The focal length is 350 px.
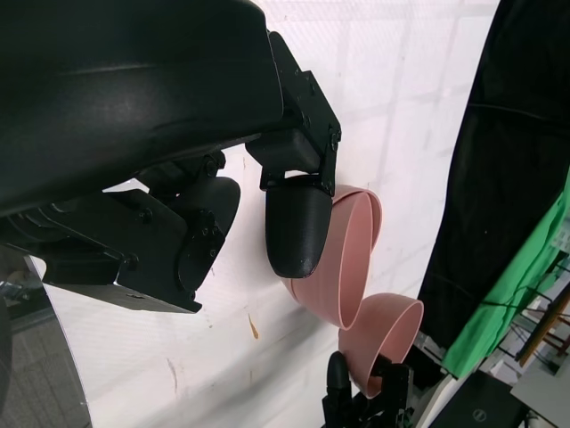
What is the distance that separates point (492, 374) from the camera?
140.7cm

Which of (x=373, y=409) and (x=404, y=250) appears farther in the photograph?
(x=404, y=250)

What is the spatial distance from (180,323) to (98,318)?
0.243 feet

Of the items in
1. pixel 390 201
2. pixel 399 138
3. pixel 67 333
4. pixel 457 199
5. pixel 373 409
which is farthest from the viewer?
pixel 457 199

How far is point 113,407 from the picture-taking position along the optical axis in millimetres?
303

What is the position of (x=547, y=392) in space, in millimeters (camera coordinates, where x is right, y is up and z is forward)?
(894, -621, 1215)

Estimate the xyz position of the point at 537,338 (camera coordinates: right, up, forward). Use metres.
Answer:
(0.754, -0.379, 1.064)

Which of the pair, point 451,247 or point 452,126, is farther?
point 451,247

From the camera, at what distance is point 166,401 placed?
1.137 ft

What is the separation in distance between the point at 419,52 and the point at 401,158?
123 mm

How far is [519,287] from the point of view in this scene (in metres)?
0.97

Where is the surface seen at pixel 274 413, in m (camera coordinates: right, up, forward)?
(-0.023, -0.300, 0.527)

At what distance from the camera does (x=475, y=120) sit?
2.646ft

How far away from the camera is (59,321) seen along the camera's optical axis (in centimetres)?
23.6

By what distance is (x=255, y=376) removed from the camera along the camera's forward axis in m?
0.44

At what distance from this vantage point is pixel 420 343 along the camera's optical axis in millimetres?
1162

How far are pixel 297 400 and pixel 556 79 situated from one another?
0.76 m

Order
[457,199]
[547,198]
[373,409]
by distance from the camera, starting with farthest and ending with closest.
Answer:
[457,199]
[547,198]
[373,409]

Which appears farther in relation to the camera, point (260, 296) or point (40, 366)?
point (40, 366)

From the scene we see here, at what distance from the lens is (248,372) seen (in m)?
0.43

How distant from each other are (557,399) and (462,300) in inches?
23.77

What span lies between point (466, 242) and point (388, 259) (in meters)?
0.49

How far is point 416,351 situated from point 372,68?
1.30 metres
